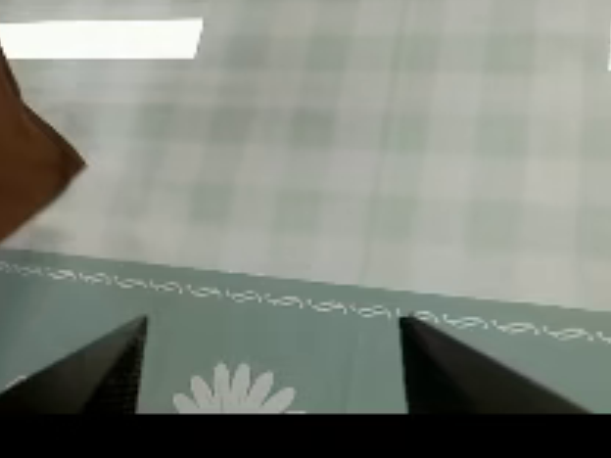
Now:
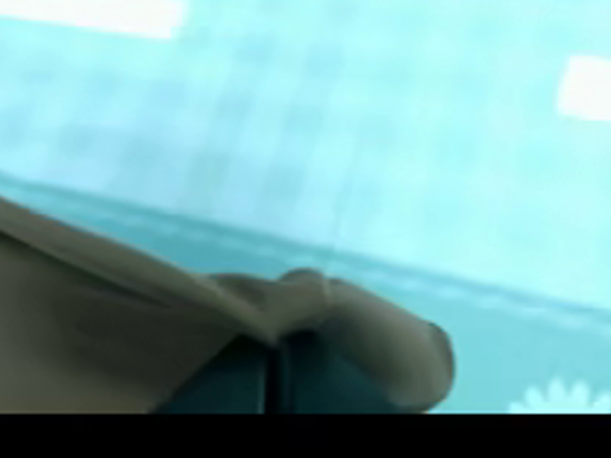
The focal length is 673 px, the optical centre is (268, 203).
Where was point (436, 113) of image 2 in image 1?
[483, 112]
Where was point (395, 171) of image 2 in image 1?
[441, 189]
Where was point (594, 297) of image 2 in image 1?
out of view
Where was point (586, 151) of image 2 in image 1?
out of view
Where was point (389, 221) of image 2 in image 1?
[440, 251]
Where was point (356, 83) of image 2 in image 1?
[383, 89]
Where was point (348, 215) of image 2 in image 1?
[389, 249]
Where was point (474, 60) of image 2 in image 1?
[523, 43]
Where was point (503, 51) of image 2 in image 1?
[558, 28]
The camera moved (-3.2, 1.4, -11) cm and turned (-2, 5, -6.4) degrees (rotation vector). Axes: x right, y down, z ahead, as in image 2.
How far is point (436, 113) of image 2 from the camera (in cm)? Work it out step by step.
Match in image 1: (483, 112)
Lens distortion: small
With the camera's turn undone = (483, 112) rotated by (2, -5, 6.4) degrees = (431, 111)
Disparity in x = 431 − 436 = -5 px, too small to triangulate
Estimated depth ≈ 68.0 cm
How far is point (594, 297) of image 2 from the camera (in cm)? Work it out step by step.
Match in image 1: out of view, so can't triangulate
Estimated depth ≈ 58.5 cm
